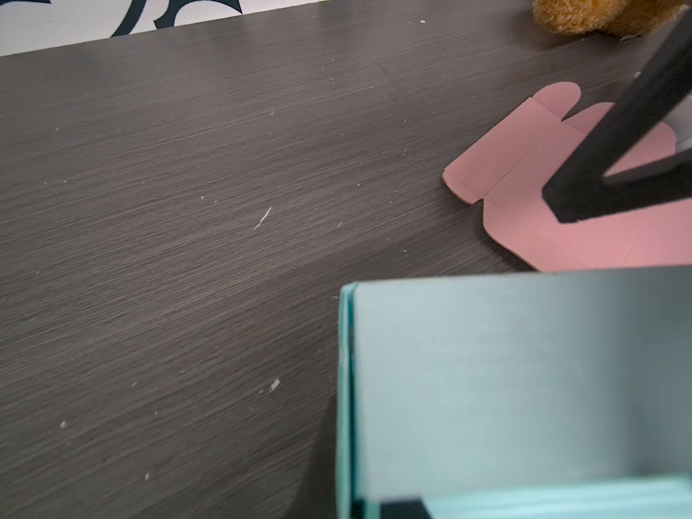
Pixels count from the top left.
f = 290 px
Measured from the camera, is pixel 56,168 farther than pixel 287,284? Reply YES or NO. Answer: YES
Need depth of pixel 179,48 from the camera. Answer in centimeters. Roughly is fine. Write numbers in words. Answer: Thirty-five centimetres
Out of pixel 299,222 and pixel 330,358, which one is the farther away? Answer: Pixel 299,222
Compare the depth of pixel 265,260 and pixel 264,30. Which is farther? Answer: Pixel 264,30
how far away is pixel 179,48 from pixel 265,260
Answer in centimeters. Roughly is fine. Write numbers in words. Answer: Thirty-one centimetres
